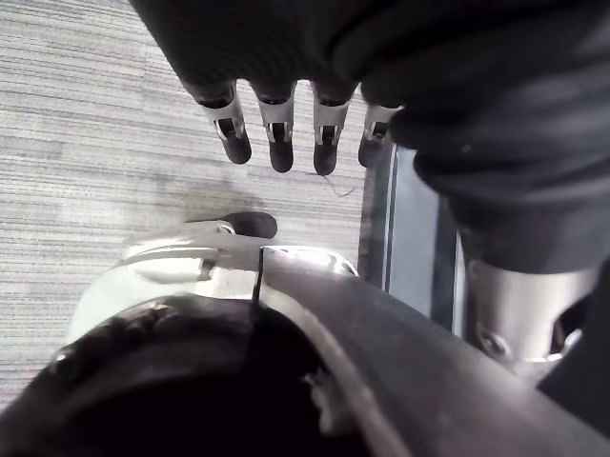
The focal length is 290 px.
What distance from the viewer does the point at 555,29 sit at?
0.042m

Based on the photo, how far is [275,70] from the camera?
0.080 meters

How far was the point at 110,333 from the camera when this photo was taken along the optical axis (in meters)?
0.098

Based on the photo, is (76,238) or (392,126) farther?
(76,238)

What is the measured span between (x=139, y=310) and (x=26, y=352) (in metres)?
0.611

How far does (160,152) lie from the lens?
547mm

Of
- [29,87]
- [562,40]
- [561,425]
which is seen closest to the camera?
[562,40]

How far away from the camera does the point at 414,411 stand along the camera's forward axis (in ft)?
0.224

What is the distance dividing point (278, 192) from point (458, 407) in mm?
564

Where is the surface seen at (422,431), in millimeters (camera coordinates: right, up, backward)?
(24, -43, -65)

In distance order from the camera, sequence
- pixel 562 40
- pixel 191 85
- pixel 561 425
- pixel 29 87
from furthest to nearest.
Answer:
pixel 29 87 → pixel 191 85 → pixel 561 425 → pixel 562 40

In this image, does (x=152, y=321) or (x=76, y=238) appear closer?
(x=152, y=321)

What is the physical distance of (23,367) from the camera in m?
0.505

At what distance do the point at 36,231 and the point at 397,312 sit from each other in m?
0.653

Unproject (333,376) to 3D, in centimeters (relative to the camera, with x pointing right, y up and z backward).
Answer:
(0.6, -4.1, -8.6)

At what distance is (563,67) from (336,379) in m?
0.084

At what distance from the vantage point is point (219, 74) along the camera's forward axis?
8.6 centimetres

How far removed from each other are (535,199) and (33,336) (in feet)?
2.380

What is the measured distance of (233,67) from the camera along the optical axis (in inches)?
3.19

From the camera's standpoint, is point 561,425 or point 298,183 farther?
point 298,183

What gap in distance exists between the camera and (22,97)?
48.7cm

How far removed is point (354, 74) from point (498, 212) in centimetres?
4.6

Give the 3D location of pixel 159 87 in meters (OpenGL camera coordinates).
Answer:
(-0.287, 0.278, -0.541)
